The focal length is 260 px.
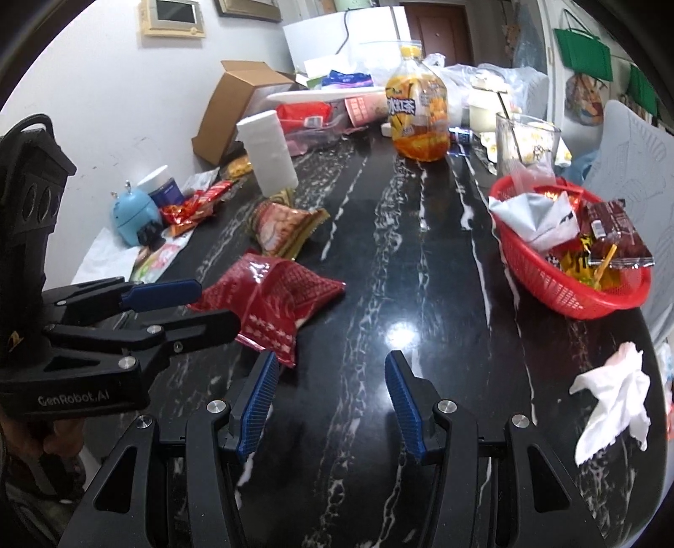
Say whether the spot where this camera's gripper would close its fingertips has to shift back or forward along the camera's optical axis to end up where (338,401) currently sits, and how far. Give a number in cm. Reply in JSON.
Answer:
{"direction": "forward", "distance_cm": 2.8}

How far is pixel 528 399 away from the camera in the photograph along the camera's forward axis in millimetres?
122

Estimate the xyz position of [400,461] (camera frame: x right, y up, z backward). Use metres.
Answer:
(0.040, -0.101, -0.122)

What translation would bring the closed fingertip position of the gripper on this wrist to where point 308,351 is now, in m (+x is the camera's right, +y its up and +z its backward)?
(-0.019, -0.010, -0.059)

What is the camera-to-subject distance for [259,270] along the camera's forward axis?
0.177 metres

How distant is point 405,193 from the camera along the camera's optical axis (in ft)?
1.017

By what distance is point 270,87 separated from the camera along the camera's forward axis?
1.501ft

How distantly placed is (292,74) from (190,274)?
668 mm

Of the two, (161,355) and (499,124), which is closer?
(161,355)

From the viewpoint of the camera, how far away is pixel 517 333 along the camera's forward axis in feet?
0.512

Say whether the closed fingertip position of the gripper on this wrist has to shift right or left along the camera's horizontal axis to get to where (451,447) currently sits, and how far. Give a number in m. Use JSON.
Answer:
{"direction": "right", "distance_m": 0.032}

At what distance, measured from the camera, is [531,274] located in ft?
0.487

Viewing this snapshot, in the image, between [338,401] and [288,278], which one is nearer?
[338,401]

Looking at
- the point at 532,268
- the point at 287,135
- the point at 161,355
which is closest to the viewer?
the point at 161,355

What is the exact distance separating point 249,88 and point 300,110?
0.130 metres

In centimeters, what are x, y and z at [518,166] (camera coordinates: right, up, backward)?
(16.9, 11.0, -17.1)

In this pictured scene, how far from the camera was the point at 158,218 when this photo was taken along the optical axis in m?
0.372

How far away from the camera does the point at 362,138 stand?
50.5 cm

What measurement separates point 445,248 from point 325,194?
0.191 m

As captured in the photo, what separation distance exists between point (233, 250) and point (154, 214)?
0.700 feet

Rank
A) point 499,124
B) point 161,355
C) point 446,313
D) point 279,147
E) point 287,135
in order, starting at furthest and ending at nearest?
1. point 287,135
2. point 279,147
3. point 499,124
4. point 446,313
5. point 161,355

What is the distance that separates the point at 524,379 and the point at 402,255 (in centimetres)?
15.3

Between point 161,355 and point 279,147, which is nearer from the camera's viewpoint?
point 161,355

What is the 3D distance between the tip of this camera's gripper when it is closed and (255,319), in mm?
67

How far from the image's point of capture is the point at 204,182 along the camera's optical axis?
1.516 feet

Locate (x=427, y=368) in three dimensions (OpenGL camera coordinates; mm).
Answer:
(64, -54, -159)

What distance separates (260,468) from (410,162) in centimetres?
44.0
